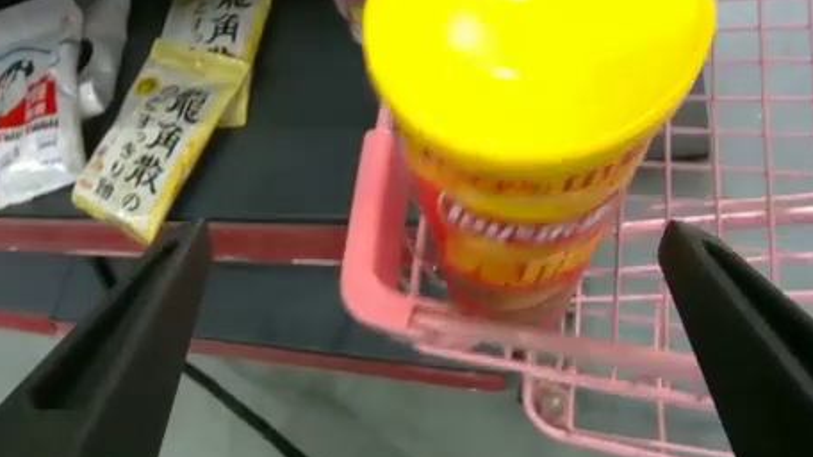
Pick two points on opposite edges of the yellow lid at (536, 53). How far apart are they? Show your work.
Physical size: about 6.3 cm
Opposite edges: (366, 53), (706, 53)
Size in pixels = 706 - 366 = 340 px
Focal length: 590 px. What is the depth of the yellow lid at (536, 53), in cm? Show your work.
Distance = focal length * physical size / size in pixels = 590 * 6.3 / 340 = 10.9 cm
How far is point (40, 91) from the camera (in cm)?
59.7
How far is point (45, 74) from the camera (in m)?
0.60
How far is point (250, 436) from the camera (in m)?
0.96
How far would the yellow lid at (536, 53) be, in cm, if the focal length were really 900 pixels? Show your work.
Distance = focal length * physical size / size in pixels = 900 * 6.3 / 340 = 16.7 cm
